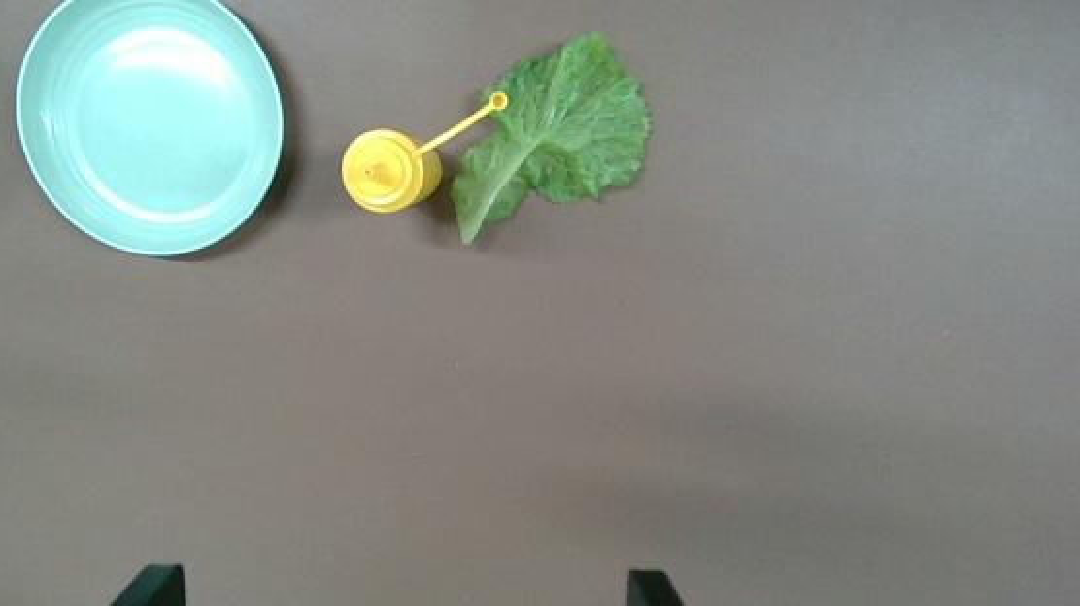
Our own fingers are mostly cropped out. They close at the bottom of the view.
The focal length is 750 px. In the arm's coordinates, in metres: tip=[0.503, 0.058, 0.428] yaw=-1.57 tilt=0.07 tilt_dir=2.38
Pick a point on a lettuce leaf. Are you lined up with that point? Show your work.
Lettuce leaf: pixel (556, 138)
Where the gripper would land: (470, 298)
Gap right in the image ~ 0.064 m
Gap up in the image ~ 0.120 m
Image right, in the arm's axes = (cos(yaw), sin(yaw)) = (cos(-1.57), sin(-1.57)) = (0.001, -1.000)
Image up, in the arm's axes = (-sin(yaw), cos(yaw)) = (1.000, 0.001)
Move = gap right * image right + gap up * image up = 0.064 * (0.001, -1.000) + 0.120 * (1.000, 0.001) = (0.120, -0.064) m
Goal = tip + move = (0.503, 0.058) + (0.120, -0.064) = (0.623, -0.006) m
Length of the move = sqrt(0.120**2 + (-0.064)**2) = 0.136 m
Lined up (within 0.02 m)? 0.136 >= 0.02, so no
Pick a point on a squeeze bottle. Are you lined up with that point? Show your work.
Squeeze bottle: pixel (385, 171)
Where the gripper would land: (470, 298)
Gap right in the image ~ -0.043 m
Gap up in the image ~ 0.095 m
Image right, in the arm's axes = (cos(yaw), sin(yaw)) = (cos(-1.57), sin(-1.57)) = (0.001, -1.000)
Image up, in the arm's axes = (-sin(yaw), cos(yaw)) = (1.000, 0.001)
Move = gap right * image right + gap up * image up = -0.043 * (0.001, -1.000) + 0.095 * (1.000, 0.001) = (0.095, 0.043) m
Goal = tip + move = (0.503, 0.058) + (0.095, 0.043) = (0.598, 0.101) m
Length of the move = sqrt(0.095**2 + 0.043**2) = 0.104 m
Lined up (within 0.02 m)? 0.104 >= 0.02, so no
